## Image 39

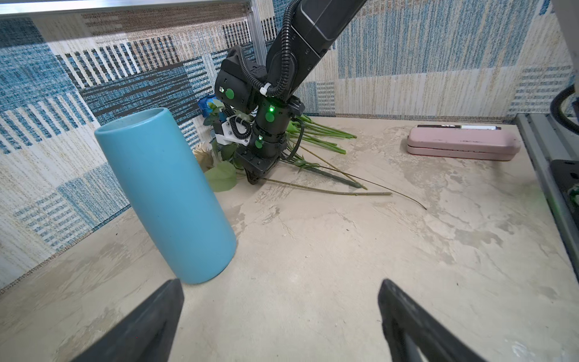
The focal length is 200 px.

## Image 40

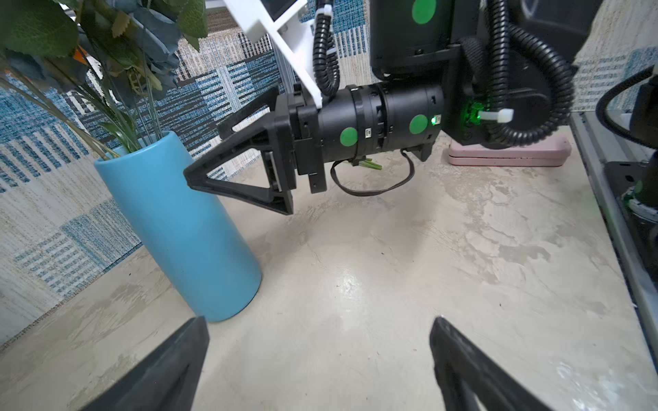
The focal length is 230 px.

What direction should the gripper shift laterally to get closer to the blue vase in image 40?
left
